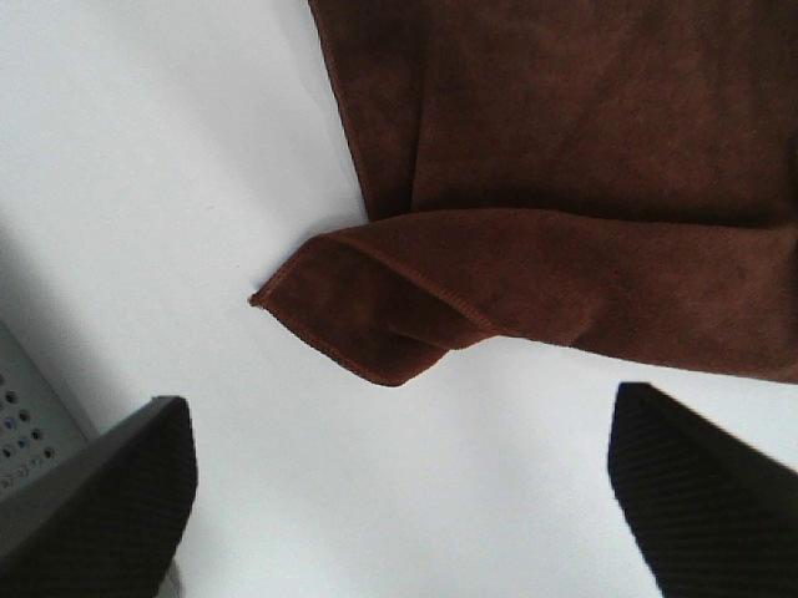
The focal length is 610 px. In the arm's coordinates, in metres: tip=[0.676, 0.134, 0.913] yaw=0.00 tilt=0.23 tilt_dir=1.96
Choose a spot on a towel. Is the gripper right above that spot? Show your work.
Towel: at (410, 310)
Where the gripper would land: (420, 290)
Gap right in the picture ~ -0.004 m
Gap up in the picture ~ -0.012 m
Picture right, in the arm's axes = (cos(yaw), sin(yaw)) = (cos(0.00), sin(0.00)) = (1.000, 0.000)
Picture up, in the arm's axes = (-sin(yaw), cos(yaw)) = (0.000, 1.000)
Move = gap right * picture right + gap up * picture up = -0.004 * (1.000, 0.000) + (-0.012) * (0.000, 1.000) = (-0.004, -0.012) m
Target = tip + move = (0.676, 0.134) + (-0.004, -0.012) = (0.672, 0.122) m
Distance to move = sqrt((-0.004)**2 + (-0.012)**2) = 0.013 m
Lined up (within 0.02 m)? 0.013 < 0.02, so yes
